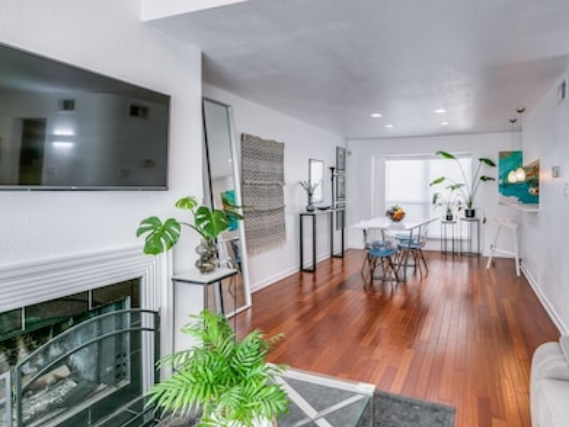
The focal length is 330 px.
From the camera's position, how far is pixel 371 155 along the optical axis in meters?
6.81

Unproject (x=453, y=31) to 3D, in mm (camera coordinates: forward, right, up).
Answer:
(1896, 1114, 1202)

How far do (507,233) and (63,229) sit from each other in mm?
6276

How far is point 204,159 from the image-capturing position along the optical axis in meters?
3.52

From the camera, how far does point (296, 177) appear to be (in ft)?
17.2

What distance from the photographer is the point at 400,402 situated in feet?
6.80

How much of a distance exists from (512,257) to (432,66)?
4.55 m

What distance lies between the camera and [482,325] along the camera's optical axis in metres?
2.95

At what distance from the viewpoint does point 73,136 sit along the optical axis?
1912mm

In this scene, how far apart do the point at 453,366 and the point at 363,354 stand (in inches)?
27.4

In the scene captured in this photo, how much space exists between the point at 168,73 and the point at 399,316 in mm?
2983

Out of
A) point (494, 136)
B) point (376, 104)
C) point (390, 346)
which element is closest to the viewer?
point (390, 346)

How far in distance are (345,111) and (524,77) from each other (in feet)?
7.48

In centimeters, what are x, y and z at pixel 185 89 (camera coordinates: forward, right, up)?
(257, -68, 92)

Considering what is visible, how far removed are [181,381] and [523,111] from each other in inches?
189

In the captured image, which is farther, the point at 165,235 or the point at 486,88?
the point at 486,88

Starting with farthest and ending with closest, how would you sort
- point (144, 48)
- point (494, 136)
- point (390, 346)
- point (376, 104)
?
point (494, 136) > point (376, 104) > point (390, 346) > point (144, 48)

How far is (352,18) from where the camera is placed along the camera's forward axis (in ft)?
6.18

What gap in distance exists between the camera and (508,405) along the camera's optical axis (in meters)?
1.90

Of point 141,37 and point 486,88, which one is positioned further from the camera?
point 486,88

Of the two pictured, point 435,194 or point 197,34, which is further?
point 435,194

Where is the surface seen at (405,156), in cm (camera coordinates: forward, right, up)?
(658, 262, 122)

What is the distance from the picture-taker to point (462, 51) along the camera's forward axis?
2190 mm
